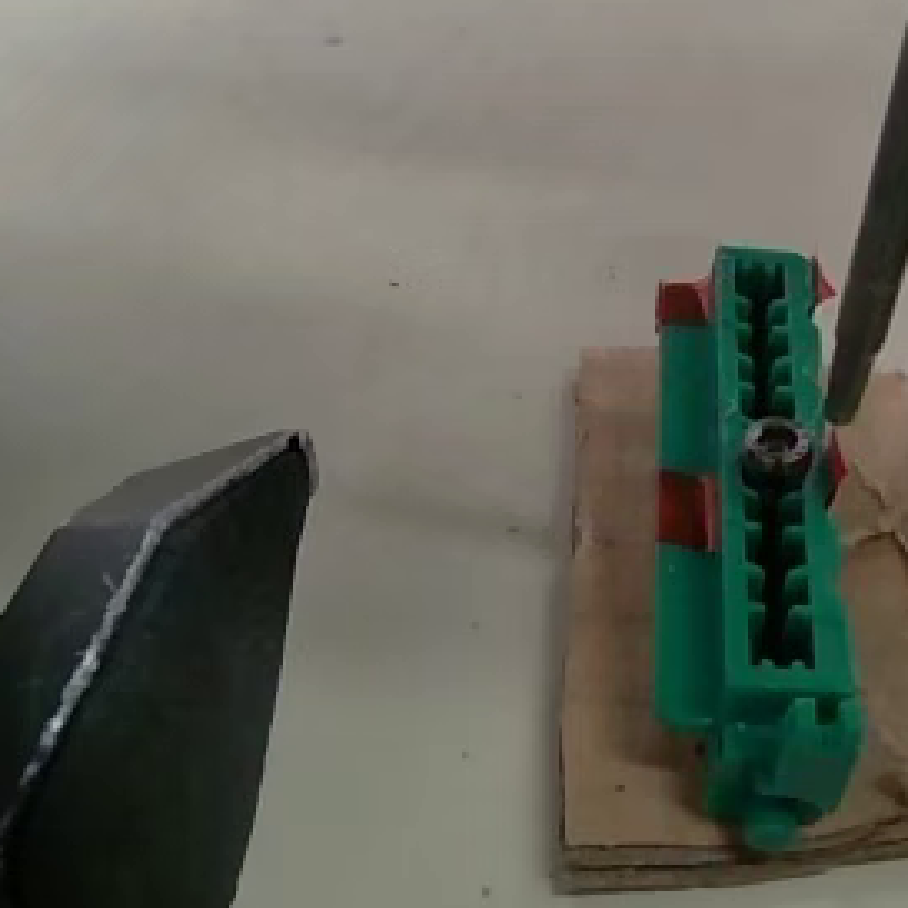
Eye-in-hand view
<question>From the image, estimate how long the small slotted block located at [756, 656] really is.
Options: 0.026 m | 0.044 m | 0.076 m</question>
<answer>0.044 m</answer>
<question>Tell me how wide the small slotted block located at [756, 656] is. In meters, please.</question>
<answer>0.013 m</answer>
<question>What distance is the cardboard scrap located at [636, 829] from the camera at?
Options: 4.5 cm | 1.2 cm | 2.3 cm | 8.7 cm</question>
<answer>8.7 cm</answer>
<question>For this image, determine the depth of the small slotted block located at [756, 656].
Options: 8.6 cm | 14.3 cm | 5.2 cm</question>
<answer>8.6 cm</answer>
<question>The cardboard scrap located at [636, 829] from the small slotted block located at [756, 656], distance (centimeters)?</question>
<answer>1.4 cm</answer>
